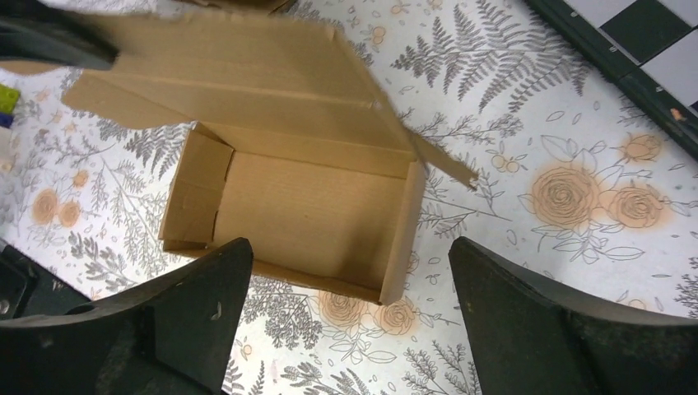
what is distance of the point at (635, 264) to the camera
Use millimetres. Maybe 219 millimetres.
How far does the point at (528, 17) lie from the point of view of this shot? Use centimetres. 26.6 centimetres, roughly.
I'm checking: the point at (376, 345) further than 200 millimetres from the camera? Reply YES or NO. YES
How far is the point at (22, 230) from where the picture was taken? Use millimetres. Approximately 393 millimetres.
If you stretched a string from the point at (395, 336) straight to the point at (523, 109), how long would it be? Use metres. I get 0.188 metres.
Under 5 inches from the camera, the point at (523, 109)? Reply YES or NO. NO
